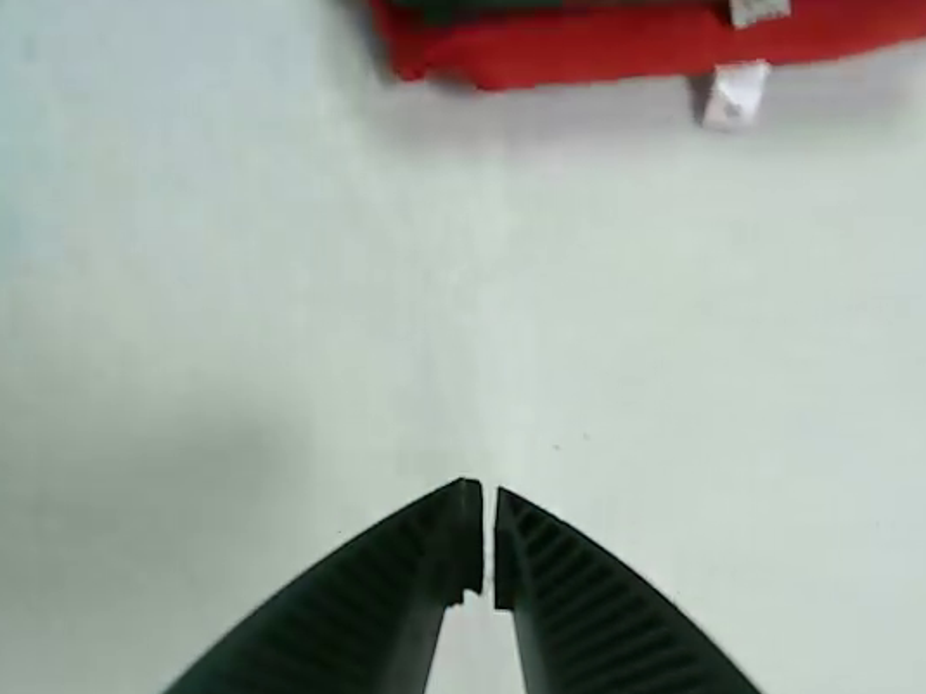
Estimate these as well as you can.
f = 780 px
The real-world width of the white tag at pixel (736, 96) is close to 13 mm.
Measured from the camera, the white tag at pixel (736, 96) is 199 mm away.
